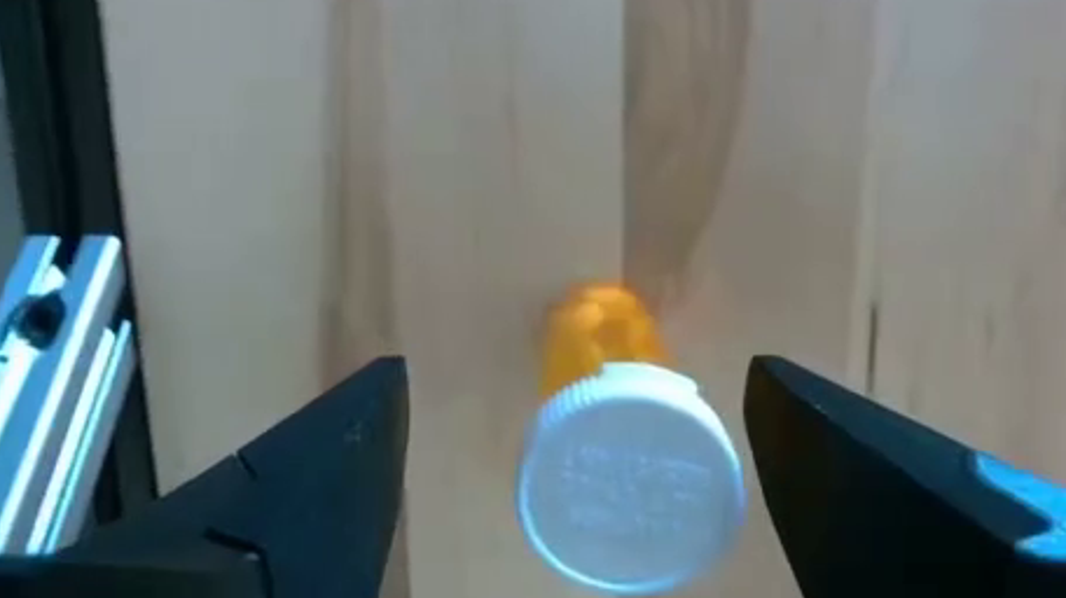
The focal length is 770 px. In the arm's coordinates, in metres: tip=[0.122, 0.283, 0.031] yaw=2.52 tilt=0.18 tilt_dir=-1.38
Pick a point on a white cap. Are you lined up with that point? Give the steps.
White cap: at (634, 484)
Spot straight below the gripper: (600, 406)
Offset right in the picture ≈ 0.005 m
Offset up in the picture ≈ 0.002 m
Picture right, in the arm's axes = (cos(yaw), sin(yaw)) = (cos(2.52), sin(2.52)) = (-0.813, 0.582)
Picture up, in the arm's axes = (-sin(yaw), cos(yaw)) = (-0.582, -0.813)
Move = offset right * picture right + offset up * picture up = 0.005 * (-0.813, 0.582) + 0.002 * (-0.582, -0.813) = (-0.005, 0.001) m
Goal = tip + move = (0.122, 0.283) + (-0.005, 0.001) = (0.117, 0.284) m
Length of the move = sqrt((-0.005)^2 + 0.001^2) = 0.005 m
Lined up (within 0.02 m)? 0.005 < 0.02, so yes
